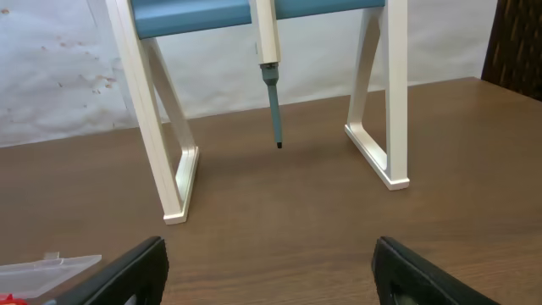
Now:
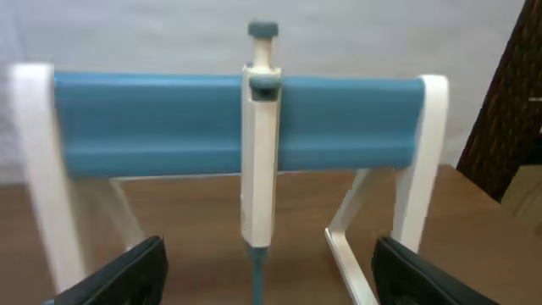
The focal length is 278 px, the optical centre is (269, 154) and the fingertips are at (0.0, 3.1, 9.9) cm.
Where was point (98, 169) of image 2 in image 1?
[155, 29]
